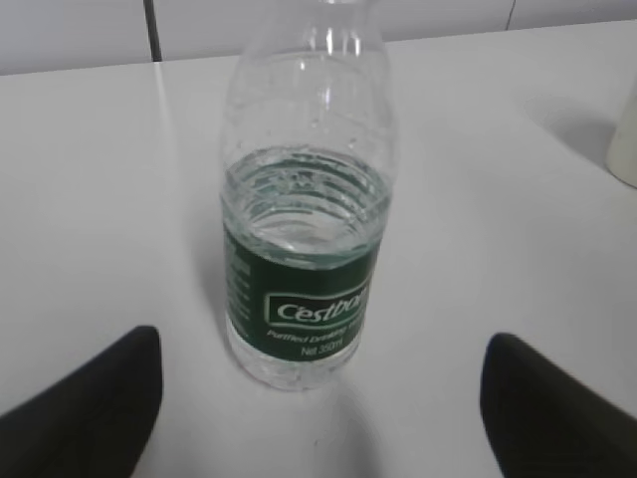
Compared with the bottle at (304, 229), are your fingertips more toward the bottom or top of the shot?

bottom

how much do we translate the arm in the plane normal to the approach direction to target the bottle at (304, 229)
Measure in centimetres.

left by 0.7 / up by 1.6

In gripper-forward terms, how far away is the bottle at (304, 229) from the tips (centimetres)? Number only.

4.1

